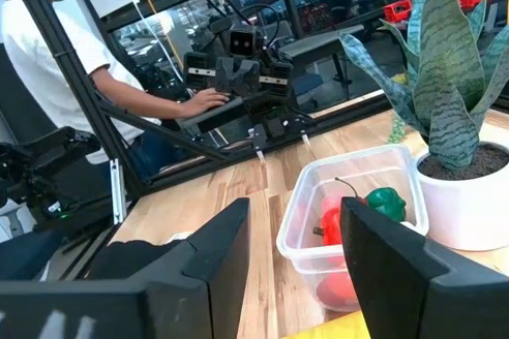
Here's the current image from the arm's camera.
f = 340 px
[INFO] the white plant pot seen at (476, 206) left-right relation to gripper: right
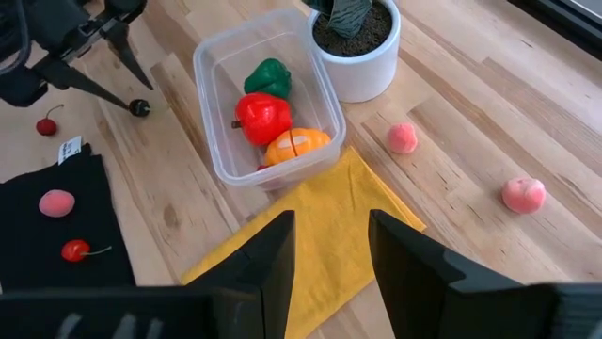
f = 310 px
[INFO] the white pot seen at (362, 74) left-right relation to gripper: right
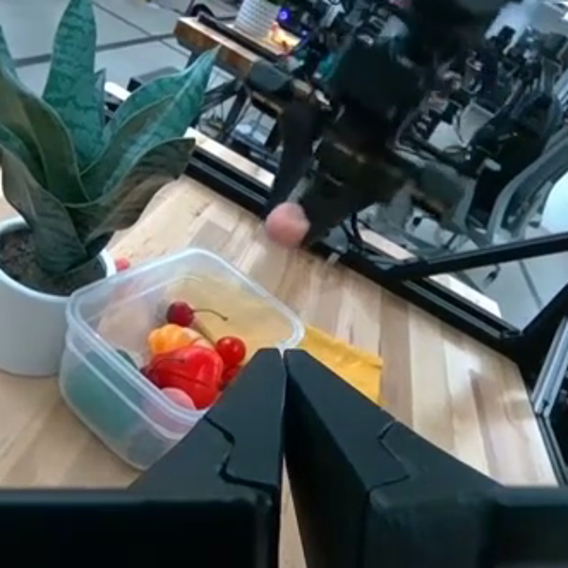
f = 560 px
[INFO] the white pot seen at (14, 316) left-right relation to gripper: left
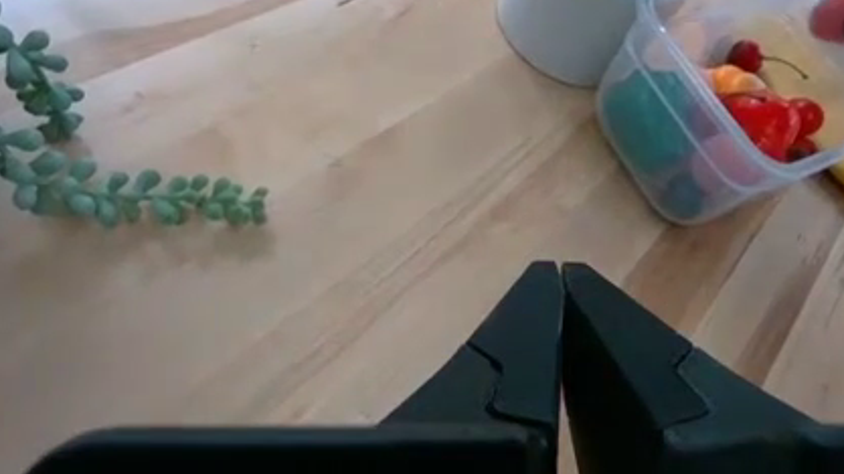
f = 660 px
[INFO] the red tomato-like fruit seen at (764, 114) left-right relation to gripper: right
